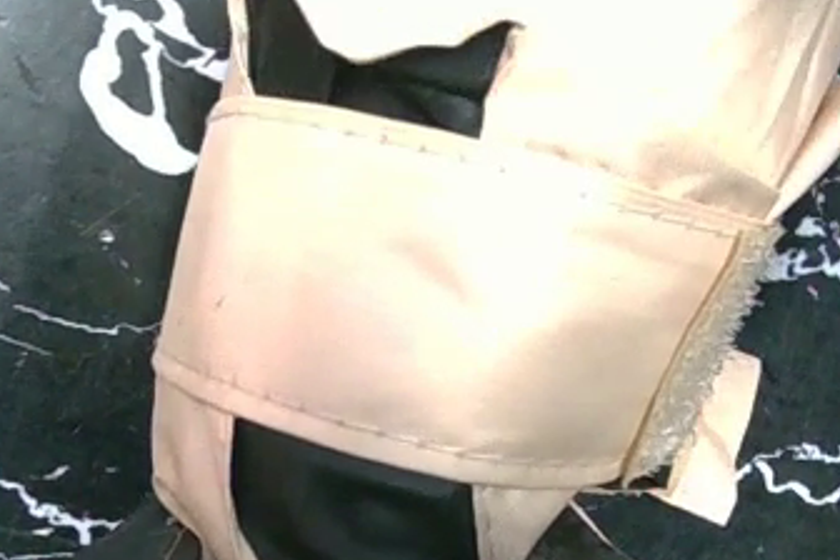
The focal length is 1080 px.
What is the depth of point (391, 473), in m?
0.100
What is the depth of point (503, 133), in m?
0.093
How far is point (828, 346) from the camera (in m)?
0.194
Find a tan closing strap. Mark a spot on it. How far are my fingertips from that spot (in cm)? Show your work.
Where the fingertips would meet: pixel (361, 466), depth ≈ 14.9 cm
Tan closing strap: pixel (438, 291), depth ≈ 9.6 cm
Forward = object depth - fingertip depth = 9.6 - 14.9 = -5.3 cm
Right of the fingertips ≈ 0.8 cm
Down from the fingertips ≈ -2.2 cm
Distance = sqrt(forward^2 + right^2 + down^2) = sqrt((-5.3)^2 + 0.8^2 + (-2.2)^2) = 5.8 cm
